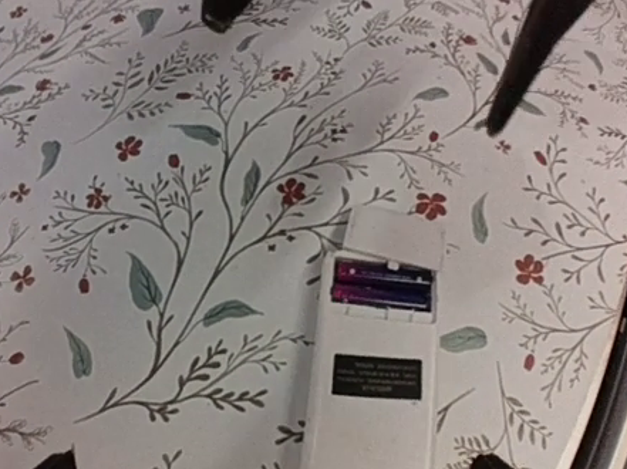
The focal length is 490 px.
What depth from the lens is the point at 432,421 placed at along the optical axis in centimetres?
18.3

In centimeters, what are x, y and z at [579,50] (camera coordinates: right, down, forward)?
(21.8, -14.8, 33.6)

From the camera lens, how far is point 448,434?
0.644 feet

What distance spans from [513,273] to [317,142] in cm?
12.7

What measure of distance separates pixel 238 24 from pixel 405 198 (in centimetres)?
17.2

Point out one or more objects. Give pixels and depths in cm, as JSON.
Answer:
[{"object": "remote", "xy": [368, 461], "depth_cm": 17.3}]

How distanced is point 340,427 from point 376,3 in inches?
11.62

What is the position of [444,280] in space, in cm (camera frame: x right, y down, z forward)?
(6.4, 2.2, 23.2)

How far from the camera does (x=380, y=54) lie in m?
0.306

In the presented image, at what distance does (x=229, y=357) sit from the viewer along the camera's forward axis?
20.6 centimetres

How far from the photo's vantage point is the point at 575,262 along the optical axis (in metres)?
0.243

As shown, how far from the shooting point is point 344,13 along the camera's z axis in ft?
1.069

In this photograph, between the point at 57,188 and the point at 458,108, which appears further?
the point at 458,108

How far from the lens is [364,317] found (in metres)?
0.201

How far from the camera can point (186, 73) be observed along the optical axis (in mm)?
287

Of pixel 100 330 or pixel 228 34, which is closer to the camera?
pixel 100 330

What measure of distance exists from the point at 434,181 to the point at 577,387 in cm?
13.3

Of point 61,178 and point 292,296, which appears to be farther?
point 61,178
